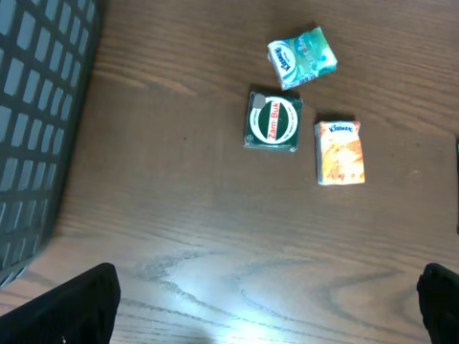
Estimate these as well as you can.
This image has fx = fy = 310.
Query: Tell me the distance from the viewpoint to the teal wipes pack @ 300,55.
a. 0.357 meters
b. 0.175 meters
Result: a
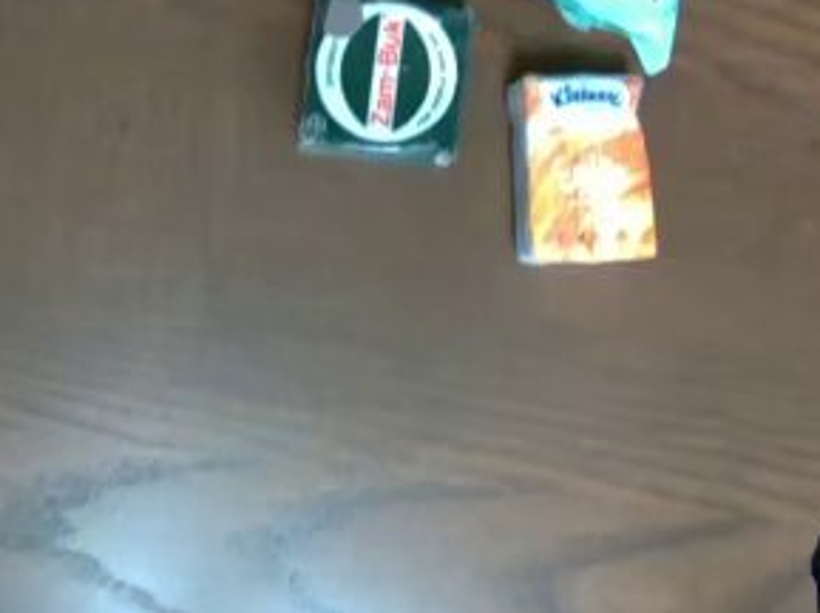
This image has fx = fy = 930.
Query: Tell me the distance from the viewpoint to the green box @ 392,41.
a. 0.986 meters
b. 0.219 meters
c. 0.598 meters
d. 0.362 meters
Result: d
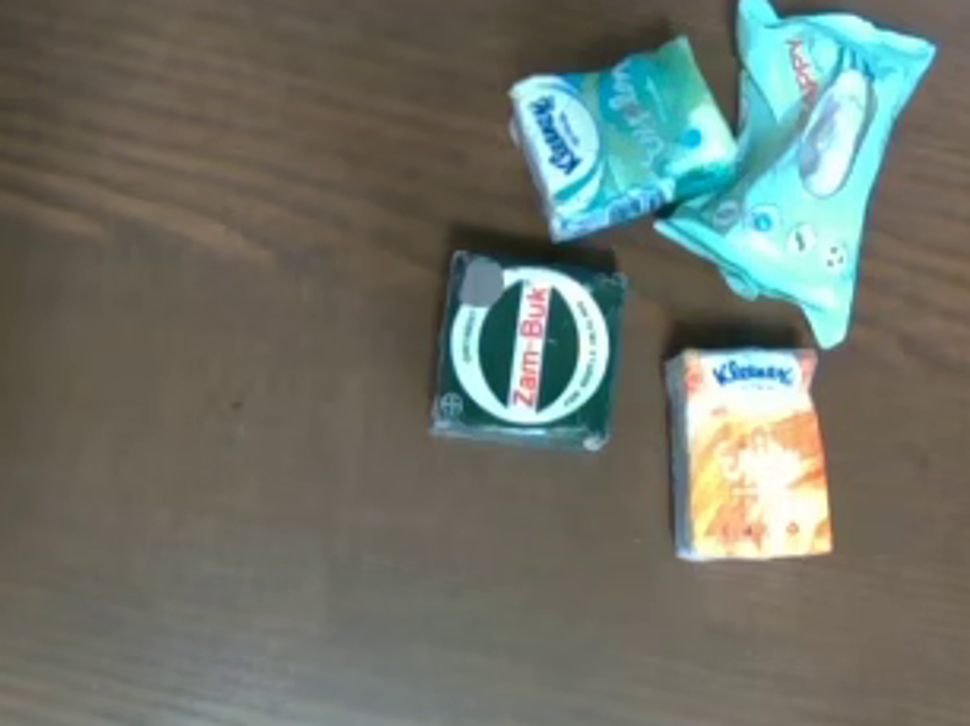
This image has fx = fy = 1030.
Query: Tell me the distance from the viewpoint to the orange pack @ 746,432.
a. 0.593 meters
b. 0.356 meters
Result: b
